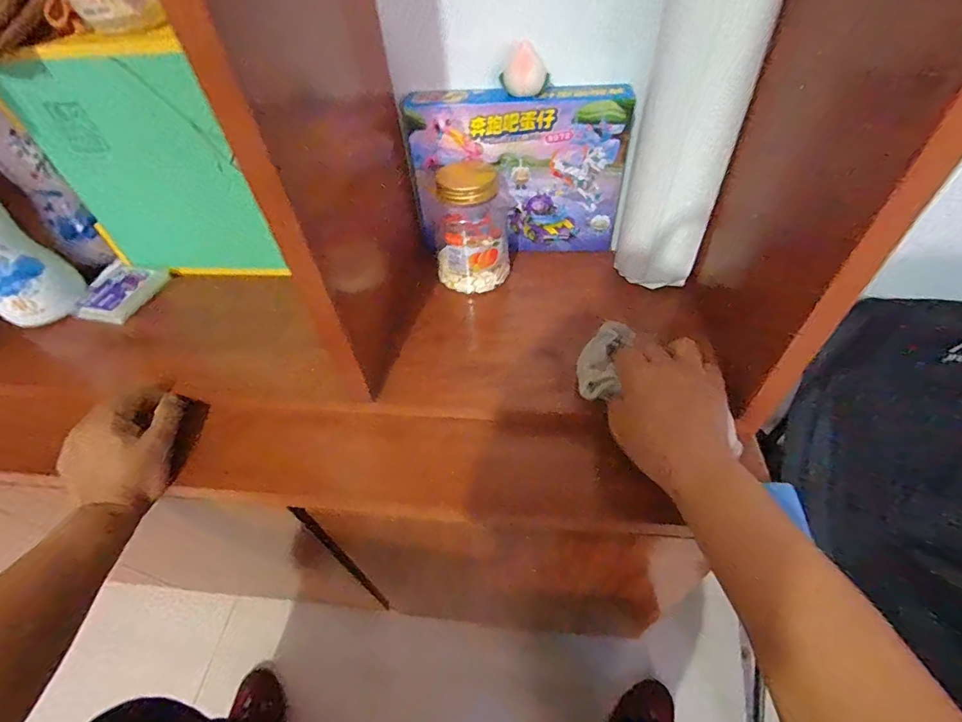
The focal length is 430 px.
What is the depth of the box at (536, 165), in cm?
49.5
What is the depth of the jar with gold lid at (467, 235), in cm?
48.9
